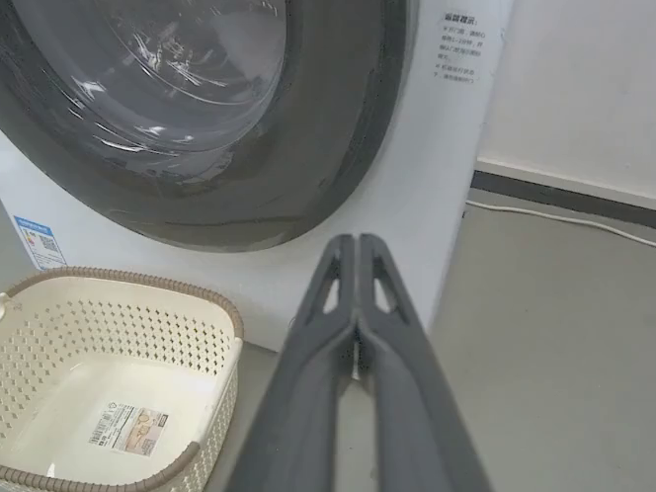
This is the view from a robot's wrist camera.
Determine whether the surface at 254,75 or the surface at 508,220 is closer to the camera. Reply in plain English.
The surface at 254,75.

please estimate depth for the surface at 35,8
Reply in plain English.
Close to 0.46 m.

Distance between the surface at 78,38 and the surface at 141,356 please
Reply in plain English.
They're about 0.41 m apart.

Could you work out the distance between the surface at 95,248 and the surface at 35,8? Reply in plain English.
Around 0.31 m.

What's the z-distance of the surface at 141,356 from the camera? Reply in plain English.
0.67 m or so.

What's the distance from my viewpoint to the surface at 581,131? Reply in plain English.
That's 0.85 m.

